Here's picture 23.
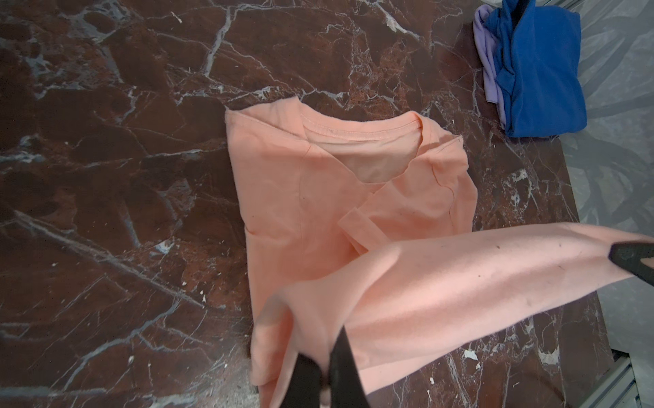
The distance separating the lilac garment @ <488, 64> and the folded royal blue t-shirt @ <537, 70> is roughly four inches.
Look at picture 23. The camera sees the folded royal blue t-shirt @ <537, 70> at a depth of seventeen inches.
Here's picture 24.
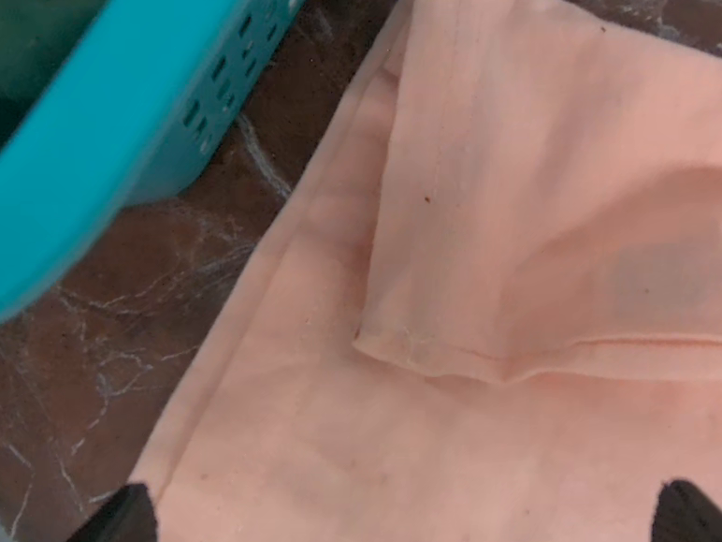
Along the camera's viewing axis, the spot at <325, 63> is seven inches out.
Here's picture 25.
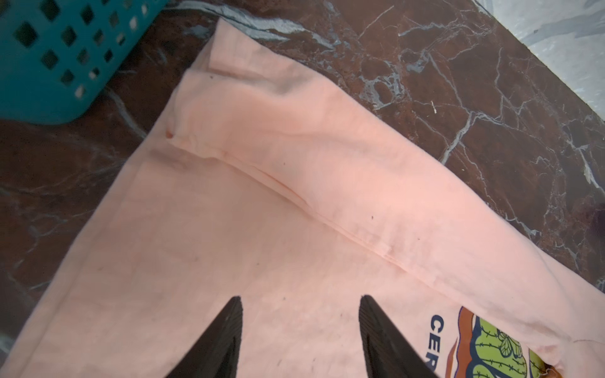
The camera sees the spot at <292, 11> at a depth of seven inches.
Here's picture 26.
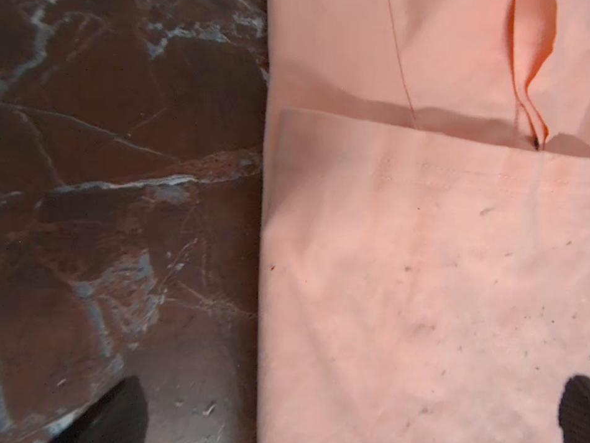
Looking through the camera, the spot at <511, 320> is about eight inches away.
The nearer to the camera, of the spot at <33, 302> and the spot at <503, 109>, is the spot at <33, 302>.
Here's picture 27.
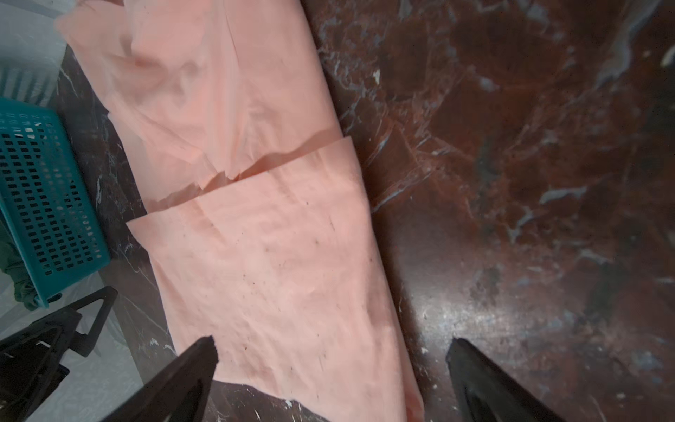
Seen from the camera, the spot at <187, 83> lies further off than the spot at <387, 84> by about three inches.
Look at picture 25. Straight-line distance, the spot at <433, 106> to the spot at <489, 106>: three inches.
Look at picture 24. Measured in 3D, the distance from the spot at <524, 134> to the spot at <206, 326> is four inches.
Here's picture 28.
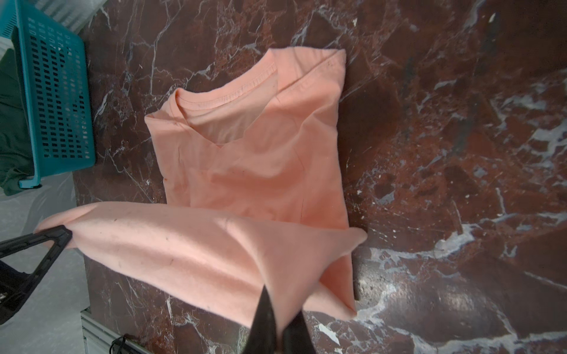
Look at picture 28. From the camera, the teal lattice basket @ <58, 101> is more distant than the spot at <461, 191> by ten inches.
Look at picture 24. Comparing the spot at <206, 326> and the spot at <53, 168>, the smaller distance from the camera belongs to the spot at <53, 168>.
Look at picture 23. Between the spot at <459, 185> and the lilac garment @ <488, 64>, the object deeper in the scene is the lilac garment @ <488, 64>.
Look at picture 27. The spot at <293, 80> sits six inches from the camera.
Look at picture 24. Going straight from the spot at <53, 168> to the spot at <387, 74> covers five inches.
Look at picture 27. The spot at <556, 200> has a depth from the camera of four inches.
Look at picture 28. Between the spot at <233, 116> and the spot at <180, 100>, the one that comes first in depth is the spot at <233, 116>.
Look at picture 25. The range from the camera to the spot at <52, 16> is three inches.
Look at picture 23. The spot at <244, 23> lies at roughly ten inches from the camera.
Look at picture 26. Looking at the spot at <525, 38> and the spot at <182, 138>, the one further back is the spot at <525, 38>.
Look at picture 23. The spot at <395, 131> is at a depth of twelve inches.
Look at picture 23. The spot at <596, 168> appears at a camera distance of twenty inches.
